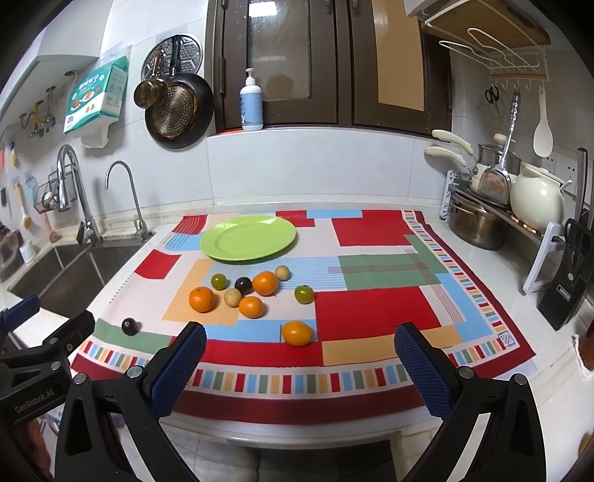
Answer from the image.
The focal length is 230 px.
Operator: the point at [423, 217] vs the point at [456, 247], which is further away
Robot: The point at [423, 217]
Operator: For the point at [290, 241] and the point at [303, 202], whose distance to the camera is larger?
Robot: The point at [303, 202]
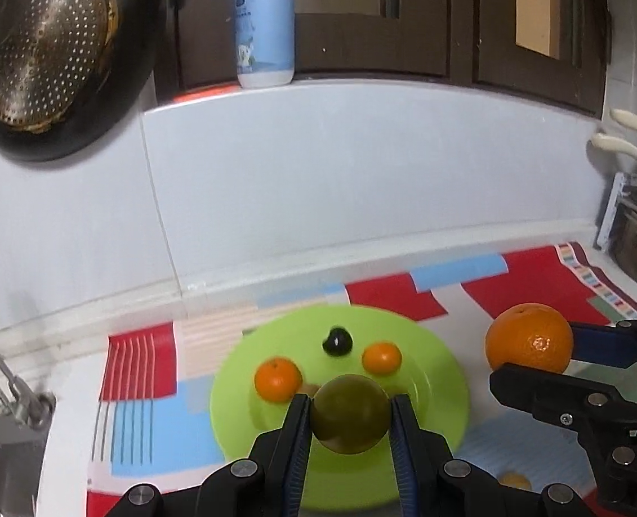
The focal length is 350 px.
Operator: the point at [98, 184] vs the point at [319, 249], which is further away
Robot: The point at [319, 249]
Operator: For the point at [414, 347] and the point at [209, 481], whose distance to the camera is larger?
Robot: The point at [414, 347]
